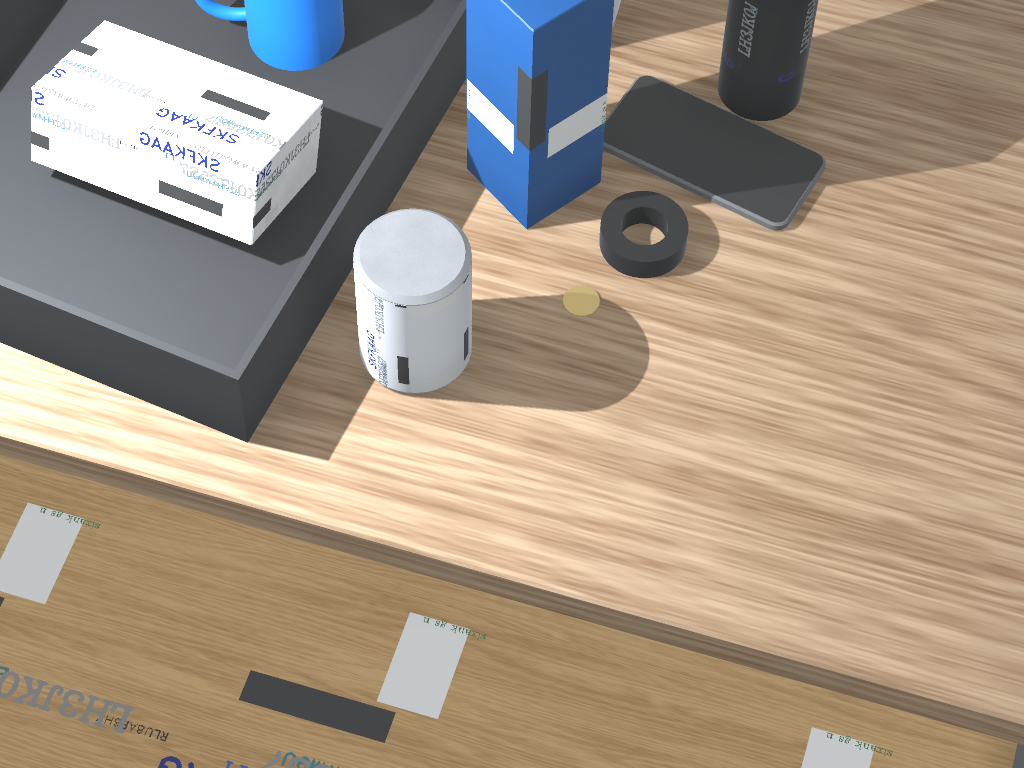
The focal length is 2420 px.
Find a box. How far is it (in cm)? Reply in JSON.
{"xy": [175, 131], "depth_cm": 158.7}
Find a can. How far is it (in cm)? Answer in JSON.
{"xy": [414, 300], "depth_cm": 149.0}
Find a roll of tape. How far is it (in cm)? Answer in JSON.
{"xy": [643, 213], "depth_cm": 164.8}
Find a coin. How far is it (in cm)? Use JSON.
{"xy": [581, 301], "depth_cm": 162.0}
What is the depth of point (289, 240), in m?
1.642
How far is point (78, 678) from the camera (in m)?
2.217
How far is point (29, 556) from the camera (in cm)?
228.4
